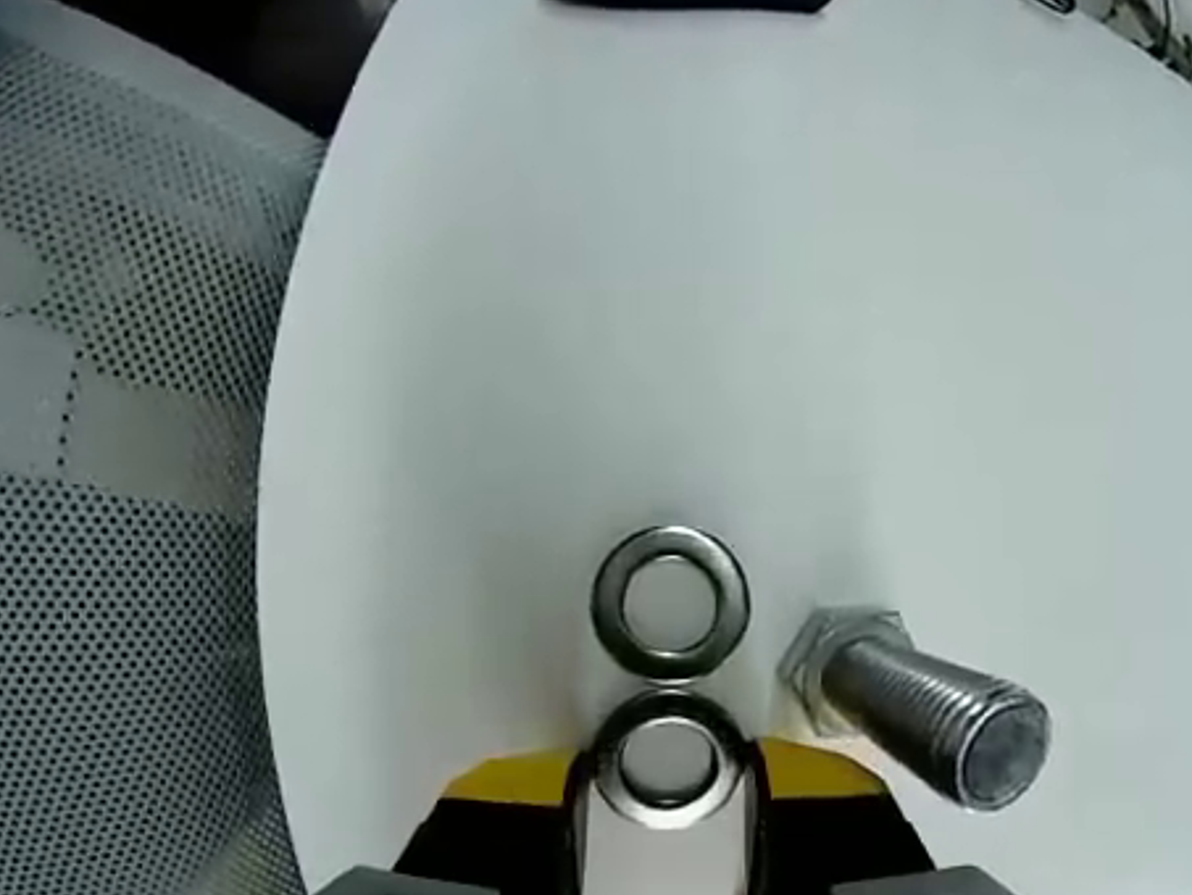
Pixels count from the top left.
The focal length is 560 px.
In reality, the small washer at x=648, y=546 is 3.6 centimeters wide.
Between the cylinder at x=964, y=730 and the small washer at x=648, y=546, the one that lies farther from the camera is the small washer.
